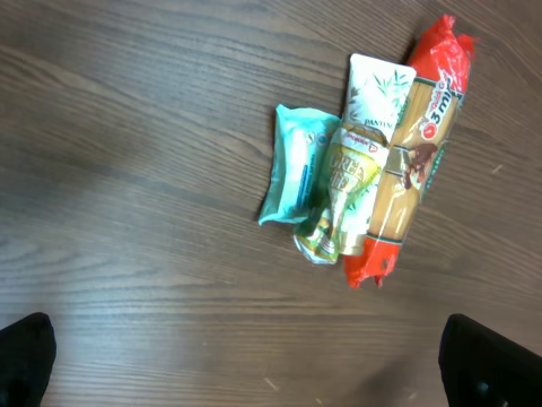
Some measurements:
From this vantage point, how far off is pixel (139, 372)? 40.9 centimeters
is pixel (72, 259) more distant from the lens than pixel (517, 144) No
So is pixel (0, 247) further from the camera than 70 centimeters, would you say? No
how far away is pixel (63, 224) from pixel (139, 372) 19.7 centimeters
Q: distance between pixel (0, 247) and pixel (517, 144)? 64.6 centimeters
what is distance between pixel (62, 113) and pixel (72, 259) 13.9 centimeters
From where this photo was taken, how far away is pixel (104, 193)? 33.6 centimeters
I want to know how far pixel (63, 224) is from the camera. 33.0 centimeters
